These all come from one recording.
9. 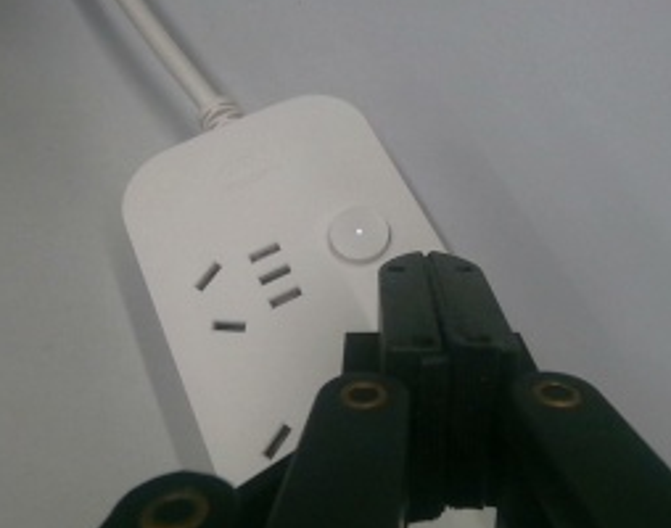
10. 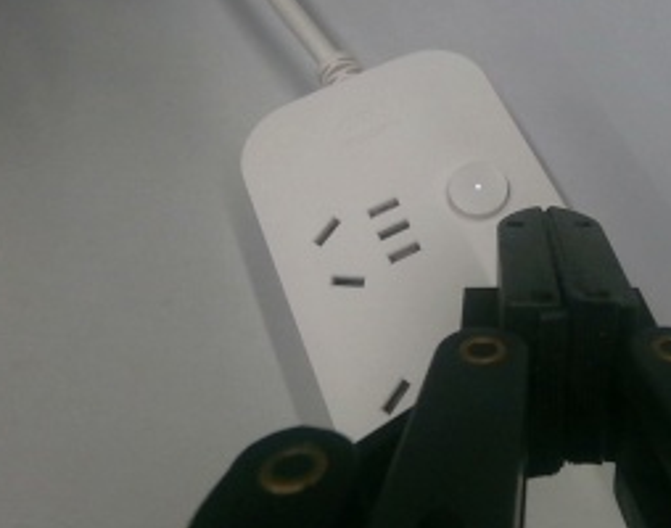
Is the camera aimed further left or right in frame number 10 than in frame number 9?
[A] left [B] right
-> [A]
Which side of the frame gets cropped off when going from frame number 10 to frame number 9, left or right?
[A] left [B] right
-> [A]
